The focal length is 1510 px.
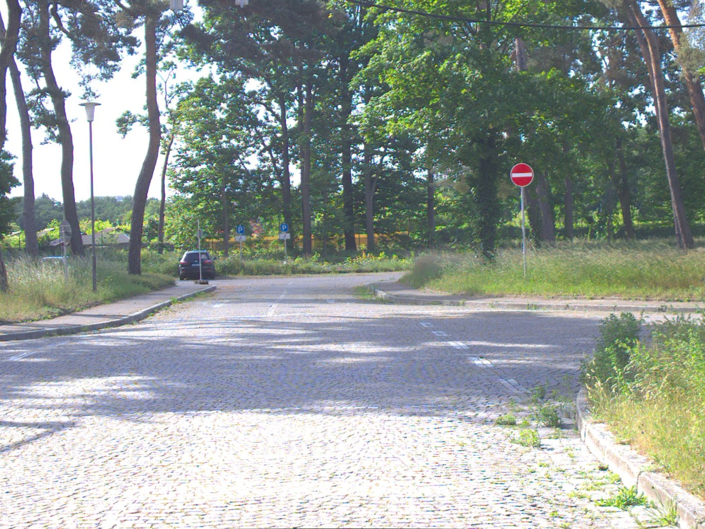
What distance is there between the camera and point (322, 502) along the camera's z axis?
29.1ft

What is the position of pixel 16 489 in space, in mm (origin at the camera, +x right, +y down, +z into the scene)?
(-2139, 1428, 9619)

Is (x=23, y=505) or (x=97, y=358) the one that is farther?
(x=97, y=358)

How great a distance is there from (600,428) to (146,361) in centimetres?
969

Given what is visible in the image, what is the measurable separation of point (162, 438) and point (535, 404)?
12.6 feet

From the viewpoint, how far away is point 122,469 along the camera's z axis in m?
10.3

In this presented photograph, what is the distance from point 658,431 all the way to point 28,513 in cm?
410

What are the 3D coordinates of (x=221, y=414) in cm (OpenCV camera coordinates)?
(-118, 133, 1354)

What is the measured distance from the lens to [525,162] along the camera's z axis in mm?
38220

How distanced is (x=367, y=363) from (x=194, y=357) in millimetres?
2906

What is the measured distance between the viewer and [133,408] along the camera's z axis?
46.3ft

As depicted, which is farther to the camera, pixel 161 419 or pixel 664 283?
pixel 664 283

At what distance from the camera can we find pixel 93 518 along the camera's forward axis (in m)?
8.51

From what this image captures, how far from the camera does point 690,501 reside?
8.30 meters

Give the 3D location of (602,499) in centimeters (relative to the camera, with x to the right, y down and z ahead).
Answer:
(152, 142, 919)

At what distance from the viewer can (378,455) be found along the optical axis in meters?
10.9

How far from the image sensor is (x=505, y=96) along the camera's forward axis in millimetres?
40269

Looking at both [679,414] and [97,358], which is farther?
[97,358]

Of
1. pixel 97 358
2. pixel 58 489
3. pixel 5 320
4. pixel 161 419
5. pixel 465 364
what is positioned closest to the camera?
pixel 58 489

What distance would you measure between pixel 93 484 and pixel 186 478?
59cm

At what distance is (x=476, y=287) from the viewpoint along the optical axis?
40738 mm

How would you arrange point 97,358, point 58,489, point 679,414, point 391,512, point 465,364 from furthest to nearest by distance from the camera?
point 97,358 > point 465,364 > point 679,414 > point 58,489 > point 391,512

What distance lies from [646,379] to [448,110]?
1211 inches
